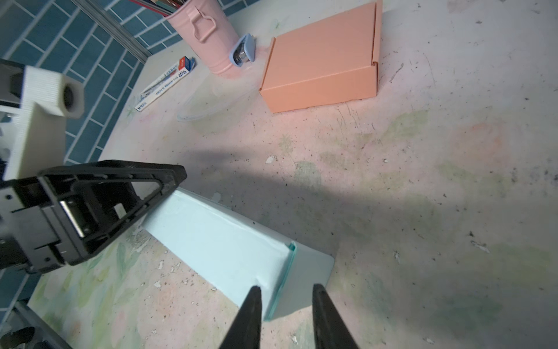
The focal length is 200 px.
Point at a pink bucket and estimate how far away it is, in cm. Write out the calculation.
Position in the image: (200, 22)
Edges: (192, 48), (226, 18)
Apparent size = sqrt((226 - 192)**2 + (48 - 18)**2) = 45 px
Physical size ~ 8.4 cm
Distance from the camera = focal length * physical size / apparent size = 200 * 8.4 / 45 = 37.3 cm
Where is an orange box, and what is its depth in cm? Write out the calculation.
Position in the image: (324, 57)
Edges: (265, 69), (379, 47)
Apparent size = sqrt((379 - 265)**2 + (69 - 47)**2) = 116 px
Physical size ~ 15.0 cm
Distance from the camera = focal length * physical size / apparent size = 200 * 15.0 / 116 = 25.9 cm
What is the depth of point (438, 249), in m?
0.17
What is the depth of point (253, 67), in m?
0.38
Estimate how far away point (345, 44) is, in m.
0.24
